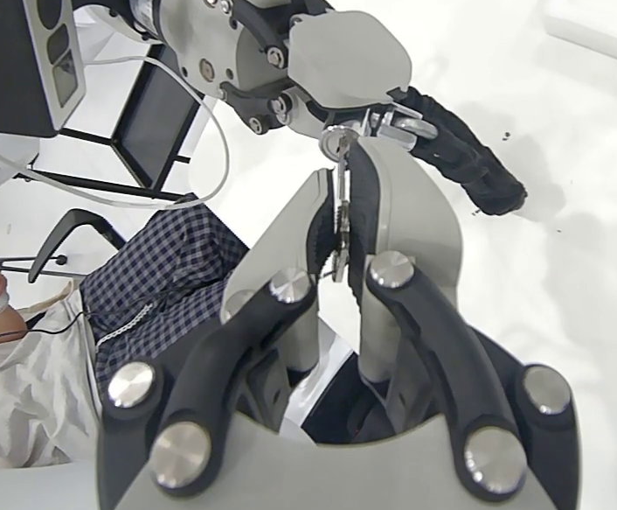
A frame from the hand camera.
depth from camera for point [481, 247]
0.414 m
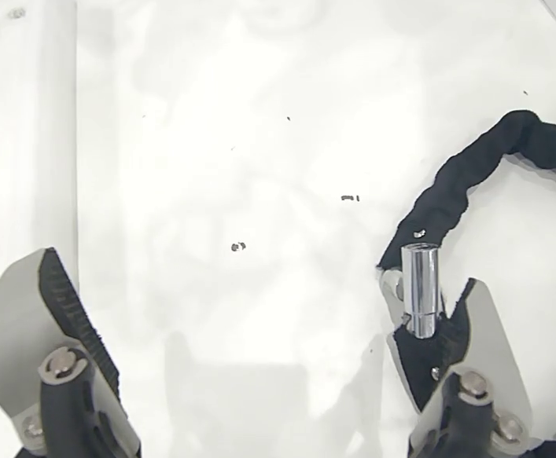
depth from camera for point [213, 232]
0.252 m
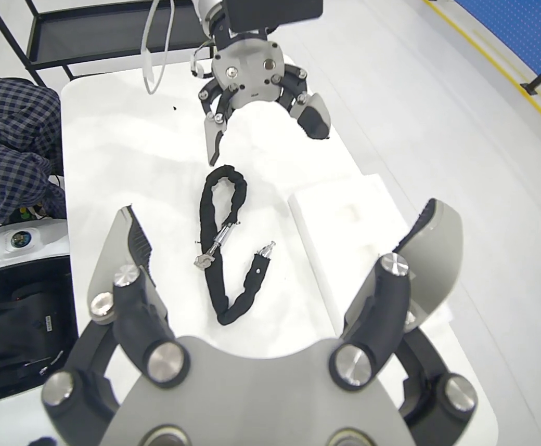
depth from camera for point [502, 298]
1.200 m
